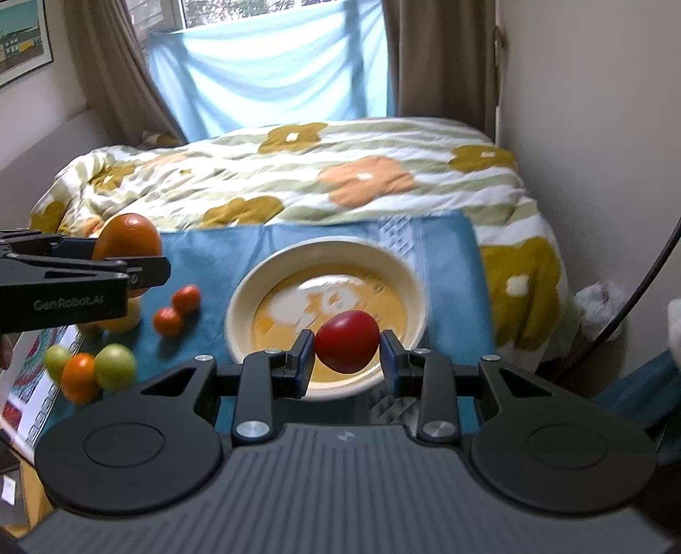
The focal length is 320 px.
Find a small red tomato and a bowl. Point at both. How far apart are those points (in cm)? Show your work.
Small red tomato: pixel (346, 343), depth ~ 13.6 cm
Bowl: pixel (315, 255), depth ~ 38.4 cm
Difference across the image ~ 5.8 cm
Depth difference = 38.4 - 13.6 = 24.8 cm
Total distance = sqrt(difference across the image**2 + depth difference**2) = sqrt(5.8**2 + 24.8**2) = 25.5 cm
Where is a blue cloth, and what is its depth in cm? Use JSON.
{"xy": [315, 62], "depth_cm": 137.0}
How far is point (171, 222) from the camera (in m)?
0.908
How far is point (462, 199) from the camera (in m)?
0.786
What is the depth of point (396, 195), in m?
0.854
